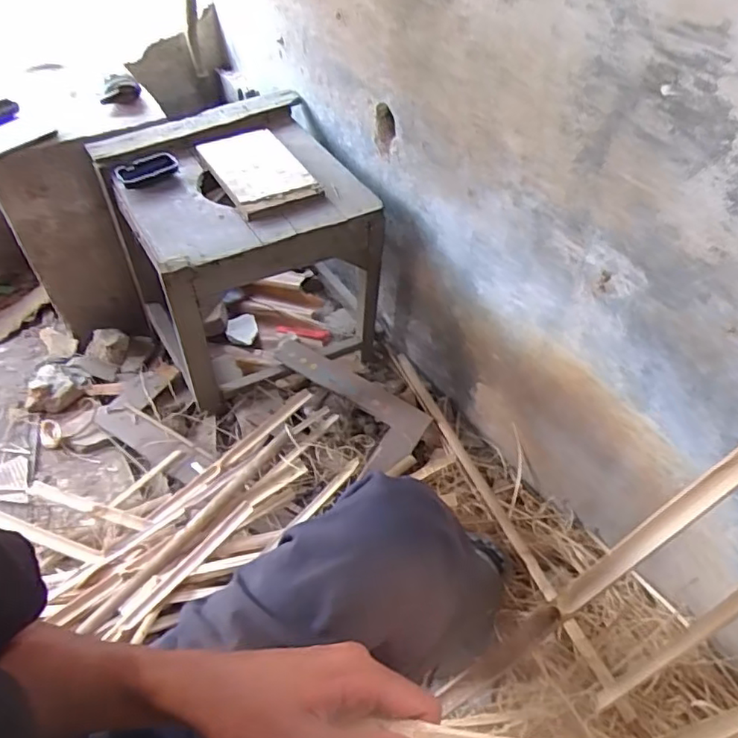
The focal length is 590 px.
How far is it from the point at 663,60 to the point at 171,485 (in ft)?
3.409

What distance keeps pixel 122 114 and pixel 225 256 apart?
501mm

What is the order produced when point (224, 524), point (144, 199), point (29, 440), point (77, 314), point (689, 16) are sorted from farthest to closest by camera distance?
point (77, 314) → point (29, 440) → point (144, 199) → point (224, 524) → point (689, 16)

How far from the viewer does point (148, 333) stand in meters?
1.426

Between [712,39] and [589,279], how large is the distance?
325 mm

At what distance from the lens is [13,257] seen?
1440mm

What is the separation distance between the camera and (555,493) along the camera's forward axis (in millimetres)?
1105

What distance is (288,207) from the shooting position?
1.082m

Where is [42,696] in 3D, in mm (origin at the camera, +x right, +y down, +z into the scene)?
(-221, 222, 399)

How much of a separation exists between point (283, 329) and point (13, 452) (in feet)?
2.098

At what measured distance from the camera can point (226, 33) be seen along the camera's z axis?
59.72 inches

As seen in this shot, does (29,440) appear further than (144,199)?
Yes

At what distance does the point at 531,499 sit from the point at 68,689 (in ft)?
2.937

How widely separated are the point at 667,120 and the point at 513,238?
0.311m

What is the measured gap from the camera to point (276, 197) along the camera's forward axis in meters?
1.081

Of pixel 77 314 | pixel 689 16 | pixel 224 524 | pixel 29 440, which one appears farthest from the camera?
pixel 77 314

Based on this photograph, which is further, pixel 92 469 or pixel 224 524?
pixel 92 469

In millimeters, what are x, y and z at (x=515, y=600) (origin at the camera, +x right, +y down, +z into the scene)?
(241, 382, 973)

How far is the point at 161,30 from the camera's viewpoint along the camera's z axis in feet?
5.113

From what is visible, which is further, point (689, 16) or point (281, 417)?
point (281, 417)

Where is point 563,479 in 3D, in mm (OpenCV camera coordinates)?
(357, 204, 1085)

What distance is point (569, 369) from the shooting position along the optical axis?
954mm

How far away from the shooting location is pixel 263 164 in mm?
1137
